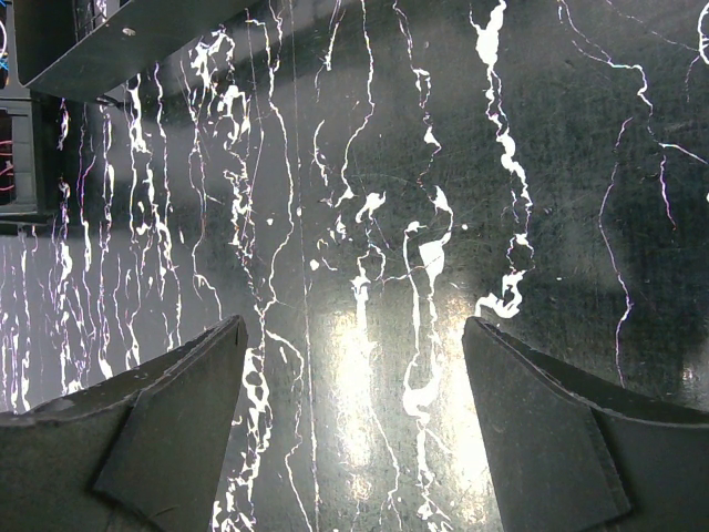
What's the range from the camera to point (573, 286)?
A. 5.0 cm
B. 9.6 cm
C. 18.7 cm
C
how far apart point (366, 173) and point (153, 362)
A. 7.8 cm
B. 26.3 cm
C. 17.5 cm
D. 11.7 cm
C
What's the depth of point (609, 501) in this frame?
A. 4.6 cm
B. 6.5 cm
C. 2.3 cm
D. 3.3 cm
B
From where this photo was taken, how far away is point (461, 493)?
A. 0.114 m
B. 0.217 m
B
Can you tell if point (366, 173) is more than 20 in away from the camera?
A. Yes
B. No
B
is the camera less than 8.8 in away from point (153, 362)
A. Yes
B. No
A
